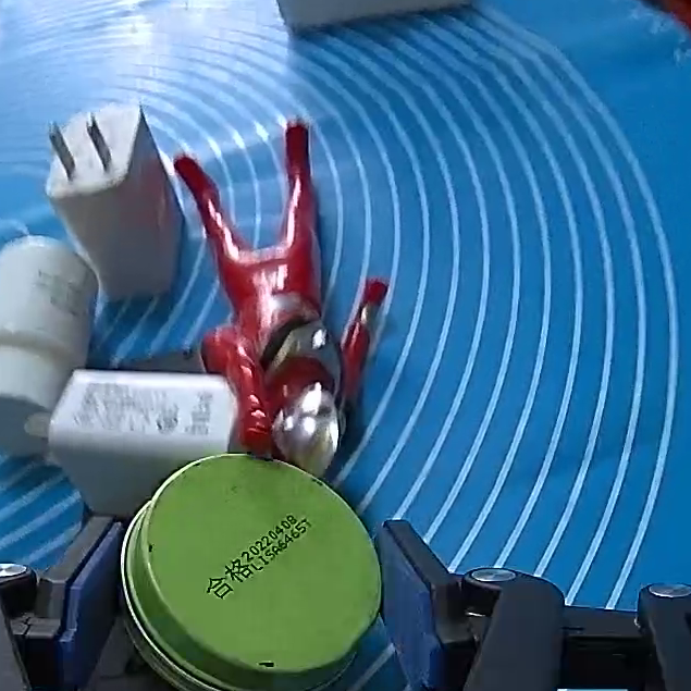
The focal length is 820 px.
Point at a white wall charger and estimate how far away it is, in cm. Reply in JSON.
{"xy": [110, 211], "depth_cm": 24.9}
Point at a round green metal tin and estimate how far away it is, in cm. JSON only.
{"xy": [251, 576], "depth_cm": 12.3}
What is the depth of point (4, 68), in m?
0.426
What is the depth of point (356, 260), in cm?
26.3
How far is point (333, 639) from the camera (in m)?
0.119
